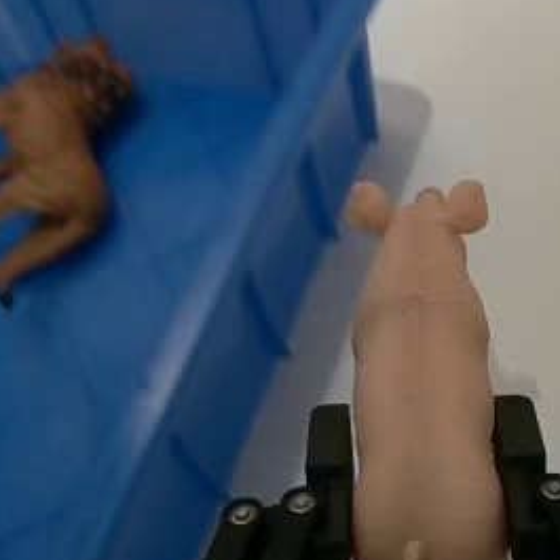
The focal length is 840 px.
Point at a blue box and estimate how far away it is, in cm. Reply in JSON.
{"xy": [263, 252], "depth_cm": 22.6}
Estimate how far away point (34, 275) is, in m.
0.285
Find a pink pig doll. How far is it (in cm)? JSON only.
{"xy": [423, 381], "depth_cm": 15.9}
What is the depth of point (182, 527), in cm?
20.7
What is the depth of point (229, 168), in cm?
30.9
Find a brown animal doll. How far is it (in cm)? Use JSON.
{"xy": [45, 157], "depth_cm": 28.3}
